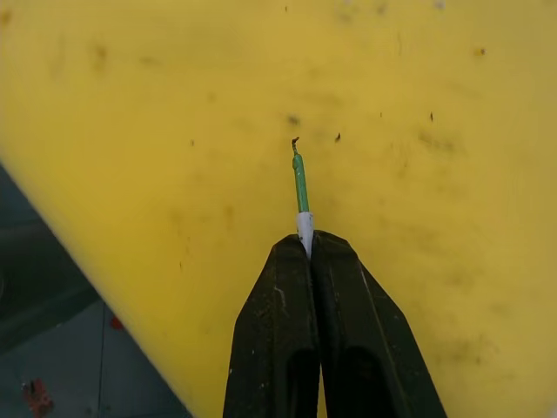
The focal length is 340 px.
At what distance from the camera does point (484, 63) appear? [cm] 15.3
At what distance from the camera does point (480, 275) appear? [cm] 13.1
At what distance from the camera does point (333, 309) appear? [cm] 6.7
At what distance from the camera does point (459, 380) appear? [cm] 12.1
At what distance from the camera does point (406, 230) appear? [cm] 13.1
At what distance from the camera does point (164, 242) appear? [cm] 11.8
